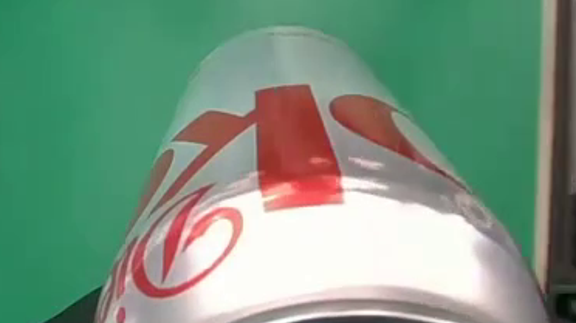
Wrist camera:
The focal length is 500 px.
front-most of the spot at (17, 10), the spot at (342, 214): the spot at (342, 214)
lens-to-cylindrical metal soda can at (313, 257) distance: 0.060 meters
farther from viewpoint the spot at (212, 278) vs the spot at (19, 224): the spot at (19, 224)
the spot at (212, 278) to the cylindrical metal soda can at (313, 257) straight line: 0.013 meters
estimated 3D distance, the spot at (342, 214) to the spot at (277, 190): 0.009 meters
